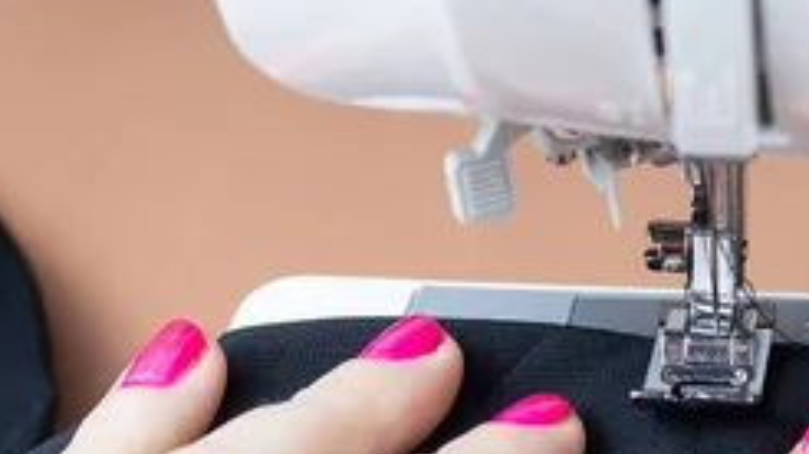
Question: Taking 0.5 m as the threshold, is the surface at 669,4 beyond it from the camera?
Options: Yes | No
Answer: No

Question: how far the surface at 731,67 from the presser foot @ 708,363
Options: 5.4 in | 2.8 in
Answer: 2.8 in

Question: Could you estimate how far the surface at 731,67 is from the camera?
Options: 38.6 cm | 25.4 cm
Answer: 38.6 cm

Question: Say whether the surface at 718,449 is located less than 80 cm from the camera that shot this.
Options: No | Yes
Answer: Yes

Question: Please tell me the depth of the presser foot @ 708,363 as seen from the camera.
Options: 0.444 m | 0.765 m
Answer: 0.444 m

